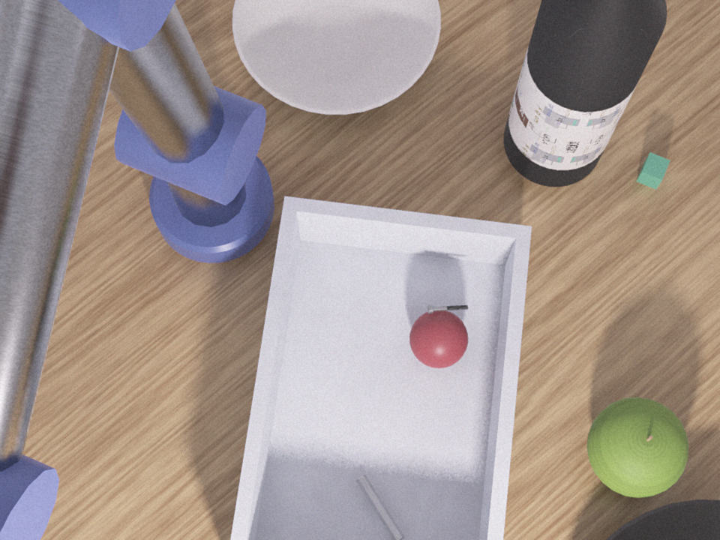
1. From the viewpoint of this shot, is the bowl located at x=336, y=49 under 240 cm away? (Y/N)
Y
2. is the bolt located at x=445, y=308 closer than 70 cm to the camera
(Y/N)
N
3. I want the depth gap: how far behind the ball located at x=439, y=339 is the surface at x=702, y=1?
14.8 cm
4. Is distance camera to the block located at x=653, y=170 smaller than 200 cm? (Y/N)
Y
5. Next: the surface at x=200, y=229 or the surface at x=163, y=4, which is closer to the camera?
the surface at x=163, y=4
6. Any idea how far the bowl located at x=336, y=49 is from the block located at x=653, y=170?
30.2 cm
